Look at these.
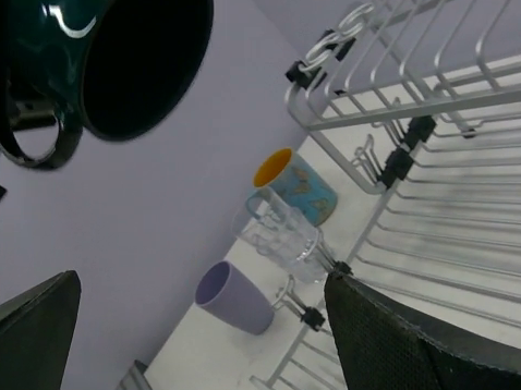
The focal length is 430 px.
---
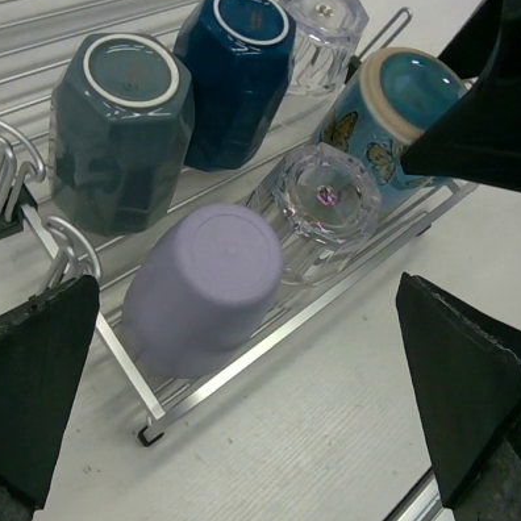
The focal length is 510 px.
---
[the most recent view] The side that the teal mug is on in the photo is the right.
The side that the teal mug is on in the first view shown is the left.
